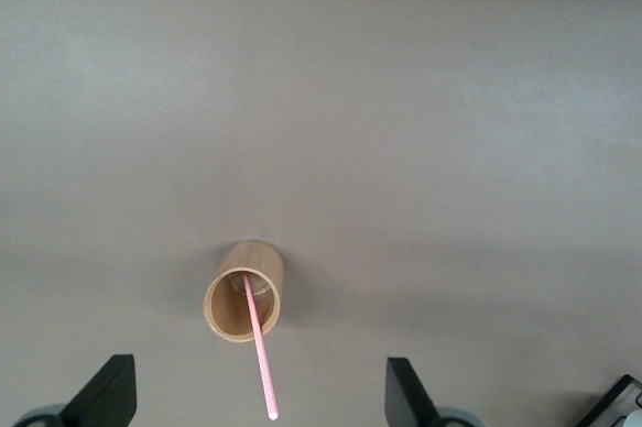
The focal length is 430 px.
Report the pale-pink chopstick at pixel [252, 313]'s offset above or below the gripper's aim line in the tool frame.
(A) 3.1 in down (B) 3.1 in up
A
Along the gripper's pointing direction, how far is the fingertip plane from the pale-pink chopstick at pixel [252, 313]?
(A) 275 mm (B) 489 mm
A
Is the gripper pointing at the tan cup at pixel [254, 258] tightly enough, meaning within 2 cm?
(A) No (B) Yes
A
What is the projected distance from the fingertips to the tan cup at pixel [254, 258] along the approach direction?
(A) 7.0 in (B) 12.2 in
B
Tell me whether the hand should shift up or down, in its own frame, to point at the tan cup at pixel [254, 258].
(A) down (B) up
A
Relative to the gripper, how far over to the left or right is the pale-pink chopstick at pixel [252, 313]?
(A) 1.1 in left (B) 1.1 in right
A
